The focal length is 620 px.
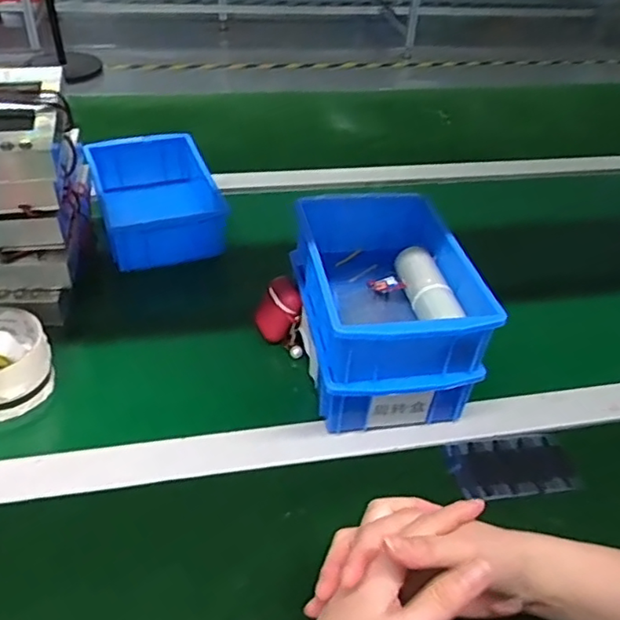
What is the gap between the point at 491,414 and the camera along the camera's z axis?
569mm

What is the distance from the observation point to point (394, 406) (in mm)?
528

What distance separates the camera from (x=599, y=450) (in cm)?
56.3

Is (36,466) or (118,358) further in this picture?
(118,358)

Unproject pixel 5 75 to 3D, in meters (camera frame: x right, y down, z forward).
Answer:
(-0.329, -0.253, 0.672)

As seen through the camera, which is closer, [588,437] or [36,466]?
[36,466]

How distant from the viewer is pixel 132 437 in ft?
2.31

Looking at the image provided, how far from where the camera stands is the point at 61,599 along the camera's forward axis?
412mm

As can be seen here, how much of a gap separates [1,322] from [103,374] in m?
0.16

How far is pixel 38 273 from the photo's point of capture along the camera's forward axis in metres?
0.61

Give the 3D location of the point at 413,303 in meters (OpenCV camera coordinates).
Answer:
(0.094, -0.006, 0.564)

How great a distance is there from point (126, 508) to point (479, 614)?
253 millimetres

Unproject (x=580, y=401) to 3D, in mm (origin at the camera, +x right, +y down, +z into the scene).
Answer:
(257, 87, 592)

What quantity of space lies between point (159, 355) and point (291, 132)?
80.6cm

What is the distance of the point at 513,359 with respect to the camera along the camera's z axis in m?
1.03

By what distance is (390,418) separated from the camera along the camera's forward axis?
531 millimetres

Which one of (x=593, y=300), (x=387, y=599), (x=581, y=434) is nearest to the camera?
(x=387, y=599)

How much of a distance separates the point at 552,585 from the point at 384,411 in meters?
0.19

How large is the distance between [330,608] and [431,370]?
234mm

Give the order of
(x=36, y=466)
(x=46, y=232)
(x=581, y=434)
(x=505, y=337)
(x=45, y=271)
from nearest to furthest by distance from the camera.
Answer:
(x=36, y=466)
(x=581, y=434)
(x=45, y=271)
(x=46, y=232)
(x=505, y=337)

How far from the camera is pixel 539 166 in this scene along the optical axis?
0.98 meters

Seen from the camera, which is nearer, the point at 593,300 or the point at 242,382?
the point at 242,382

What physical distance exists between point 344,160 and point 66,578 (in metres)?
1.03
